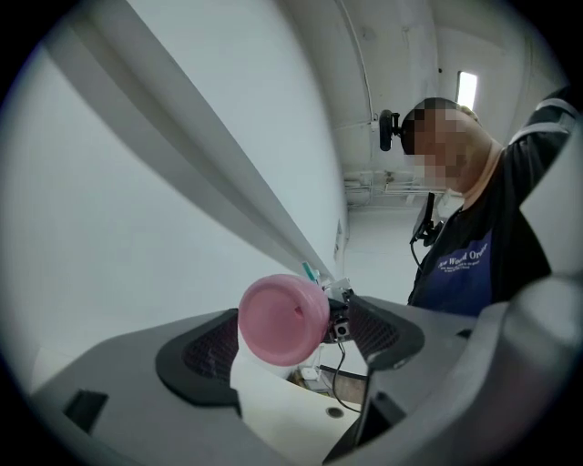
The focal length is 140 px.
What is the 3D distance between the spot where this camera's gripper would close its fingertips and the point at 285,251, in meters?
0.839

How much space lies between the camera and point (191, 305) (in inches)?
14.43

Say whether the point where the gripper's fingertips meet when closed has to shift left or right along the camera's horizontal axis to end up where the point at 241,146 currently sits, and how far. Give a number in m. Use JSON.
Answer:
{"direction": "left", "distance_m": 0.153}

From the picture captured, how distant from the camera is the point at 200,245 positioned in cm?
41.0

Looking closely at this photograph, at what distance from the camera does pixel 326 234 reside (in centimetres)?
125.3

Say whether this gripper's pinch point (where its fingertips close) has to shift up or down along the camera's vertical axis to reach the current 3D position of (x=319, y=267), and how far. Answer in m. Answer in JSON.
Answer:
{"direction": "down", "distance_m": 0.324}

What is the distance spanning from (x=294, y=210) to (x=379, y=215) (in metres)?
2.648

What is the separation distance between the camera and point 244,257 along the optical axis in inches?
23.59

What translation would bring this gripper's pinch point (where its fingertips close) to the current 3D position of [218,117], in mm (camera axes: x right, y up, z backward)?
(-194, 333, -144)

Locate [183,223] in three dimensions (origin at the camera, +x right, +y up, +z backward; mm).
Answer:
(-340, 24, -355)

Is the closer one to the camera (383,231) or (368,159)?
(368,159)

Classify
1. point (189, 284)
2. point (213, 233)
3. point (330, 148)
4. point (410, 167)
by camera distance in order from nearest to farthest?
point (189, 284) → point (213, 233) → point (330, 148) → point (410, 167)

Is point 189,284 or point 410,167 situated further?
point 410,167

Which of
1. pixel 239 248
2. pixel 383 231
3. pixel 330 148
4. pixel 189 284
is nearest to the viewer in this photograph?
pixel 189 284

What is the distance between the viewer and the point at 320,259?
1.144 meters

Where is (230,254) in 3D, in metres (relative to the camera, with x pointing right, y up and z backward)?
(-0.261, -0.095, -0.526)

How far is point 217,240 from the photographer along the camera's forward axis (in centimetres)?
47.1

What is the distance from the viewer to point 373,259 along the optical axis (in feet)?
7.401

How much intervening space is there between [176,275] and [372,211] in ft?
10.361

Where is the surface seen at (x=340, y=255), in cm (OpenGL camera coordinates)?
(78.5, -41.1, -225.0)

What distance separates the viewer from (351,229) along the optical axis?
269.7 cm

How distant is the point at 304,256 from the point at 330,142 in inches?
48.37

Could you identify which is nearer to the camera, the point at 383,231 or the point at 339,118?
the point at 339,118

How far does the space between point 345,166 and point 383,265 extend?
1831 mm

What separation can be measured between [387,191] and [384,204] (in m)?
0.526

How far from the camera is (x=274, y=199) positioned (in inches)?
20.69

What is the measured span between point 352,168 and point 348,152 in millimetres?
310
